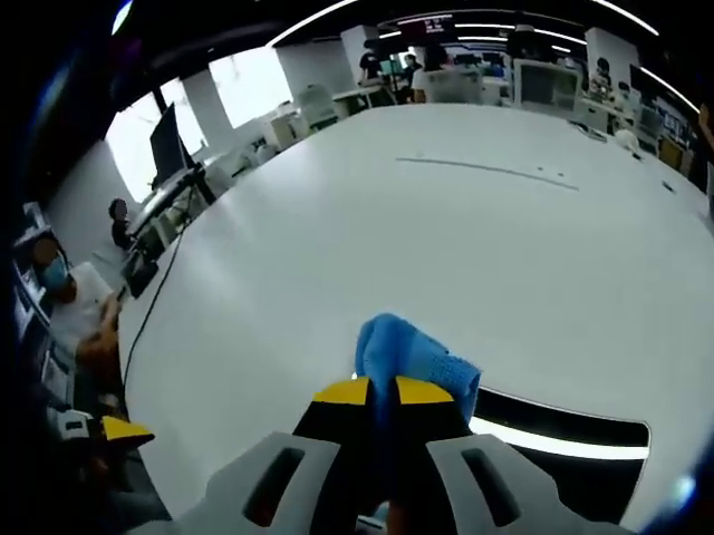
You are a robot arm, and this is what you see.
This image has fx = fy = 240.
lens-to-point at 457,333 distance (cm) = 14.7
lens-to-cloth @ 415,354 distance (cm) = 11.1
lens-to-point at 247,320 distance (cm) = 20.0
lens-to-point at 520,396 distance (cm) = 10.6
